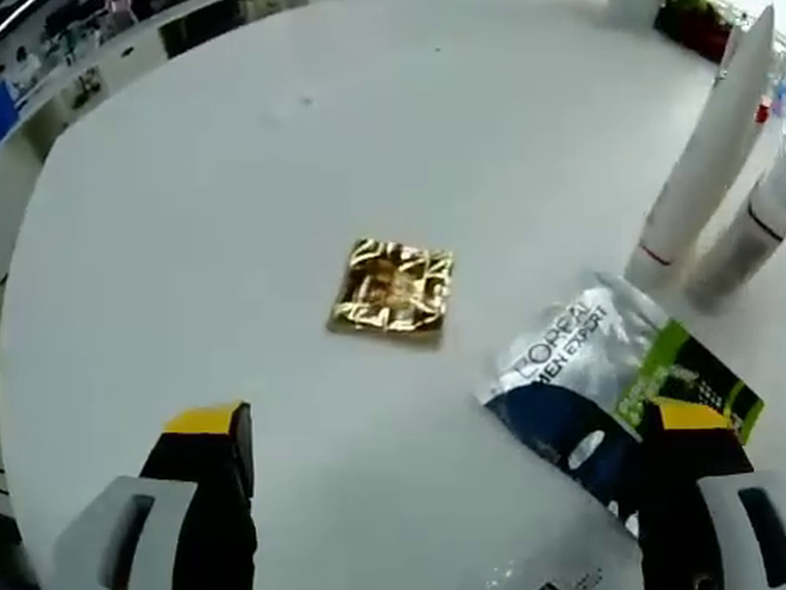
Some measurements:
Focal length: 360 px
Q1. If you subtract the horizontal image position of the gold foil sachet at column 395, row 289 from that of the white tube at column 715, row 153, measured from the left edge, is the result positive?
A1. Yes.

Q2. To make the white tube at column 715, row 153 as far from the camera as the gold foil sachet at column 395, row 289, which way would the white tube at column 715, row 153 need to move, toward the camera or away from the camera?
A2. Away from the camera.

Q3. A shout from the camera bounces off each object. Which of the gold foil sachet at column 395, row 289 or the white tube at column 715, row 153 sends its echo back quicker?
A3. The white tube.

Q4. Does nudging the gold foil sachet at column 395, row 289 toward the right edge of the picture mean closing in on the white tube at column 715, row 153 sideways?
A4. Yes.

